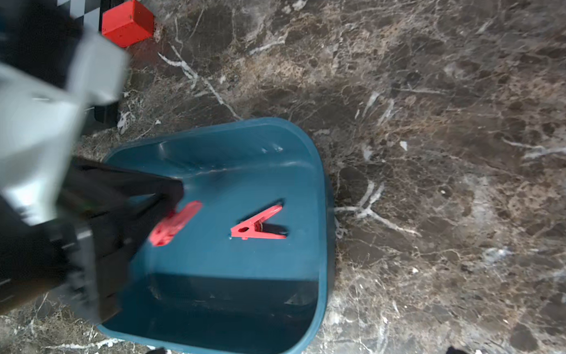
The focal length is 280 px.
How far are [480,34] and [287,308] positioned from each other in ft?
0.876

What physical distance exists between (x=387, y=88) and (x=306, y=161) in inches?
3.66

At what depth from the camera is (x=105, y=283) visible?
15.3 cm

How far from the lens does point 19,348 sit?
1.359ft

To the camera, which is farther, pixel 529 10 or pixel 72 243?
pixel 529 10

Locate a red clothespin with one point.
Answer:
(173, 222)

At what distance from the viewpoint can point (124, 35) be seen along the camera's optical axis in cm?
39.0

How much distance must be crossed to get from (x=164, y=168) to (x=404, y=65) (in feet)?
0.841

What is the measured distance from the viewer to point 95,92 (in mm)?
147

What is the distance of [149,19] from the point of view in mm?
388

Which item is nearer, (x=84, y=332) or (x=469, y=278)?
(x=469, y=278)

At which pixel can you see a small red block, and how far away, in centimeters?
[127, 22], 37.0 centimeters

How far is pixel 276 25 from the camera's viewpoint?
0.308 m

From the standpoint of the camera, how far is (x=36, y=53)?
5.00 inches

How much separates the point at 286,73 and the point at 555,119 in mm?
225

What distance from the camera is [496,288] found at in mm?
184

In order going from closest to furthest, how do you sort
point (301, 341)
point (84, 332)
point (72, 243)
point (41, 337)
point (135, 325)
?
1. point (72, 243)
2. point (301, 341)
3. point (135, 325)
4. point (84, 332)
5. point (41, 337)

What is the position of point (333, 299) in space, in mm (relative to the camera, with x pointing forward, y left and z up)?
(233, -45, -100)

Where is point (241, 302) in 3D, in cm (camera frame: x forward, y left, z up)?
(26.6, 4.0, -11.5)
